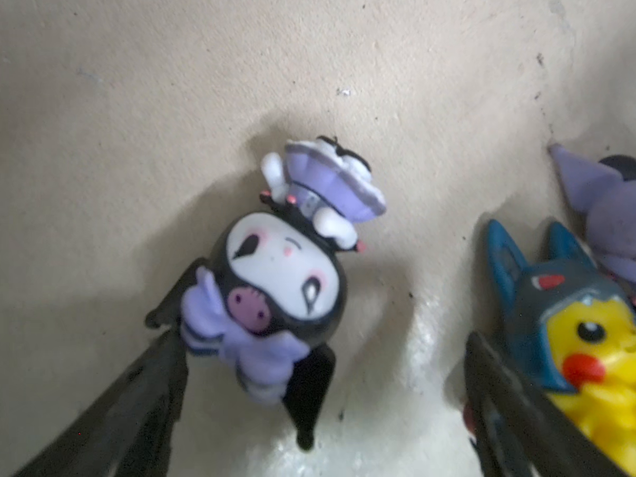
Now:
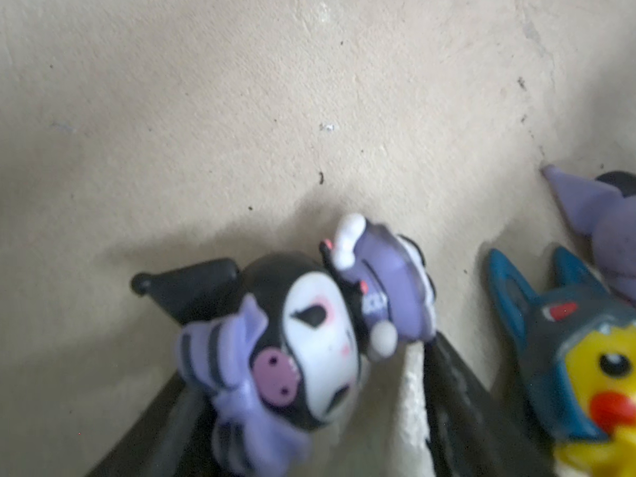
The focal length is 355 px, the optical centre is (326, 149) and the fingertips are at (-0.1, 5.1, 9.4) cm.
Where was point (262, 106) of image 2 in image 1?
[281, 67]
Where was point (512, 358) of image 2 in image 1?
[498, 318]
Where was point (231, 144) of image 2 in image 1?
[250, 103]
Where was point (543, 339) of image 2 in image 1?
[529, 304]
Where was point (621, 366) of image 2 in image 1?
[597, 333]
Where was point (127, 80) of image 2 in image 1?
[150, 32]
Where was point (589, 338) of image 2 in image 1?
[571, 308]
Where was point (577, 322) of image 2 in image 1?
[562, 293]
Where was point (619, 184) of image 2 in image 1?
[621, 168]
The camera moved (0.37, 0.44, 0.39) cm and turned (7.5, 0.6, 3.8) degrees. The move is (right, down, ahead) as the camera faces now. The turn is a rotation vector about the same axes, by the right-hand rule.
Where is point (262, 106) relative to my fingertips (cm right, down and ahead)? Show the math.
In image 1: (281, 67)
Lens distortion: small, but non-square pixels can throw off triangulation
Depth ≈ 11.6 cm
Right of the camera = (x - centre x) · depth / focal length = (262 - 326) · 11.6 / 355 = -2.1 cm
Down from the camera = (y - centre y) · depth / focal length = (106 - 149) · 11.6 / 355 = -1.4 cm
From the fingertips = (right, down, depth) - fingertips = (-2.1, -1.4, 11.6) - (-0.1, 5.1, 9.4) = (-2.0, -6.5, 2.2) cm
If I closed now, would that point be between the fingertips? no
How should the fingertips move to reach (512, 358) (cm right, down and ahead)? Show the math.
In image 1: (498, 318)
Lens distortion: small
Corrected for the turn = (498, 318) rotated by (-7.5, -0.6, -3.8) degrees = (519, 365)
Disparity in x = 519 - 512 = 7 px, too small to triangulate
Depth ≈ 11.0 cm
Right of the camera ≈ 5.8 cm
Down from the camera ≈ 6.1 cm
From the fingertips = (right, down, depth) - fingertips = (5.8, 6.1, 11.0) - (-0.1, 5.1, 9.4) = (5.9, 1.0, 1.6) cm
If I closed now, would that point be between the fingertips? no
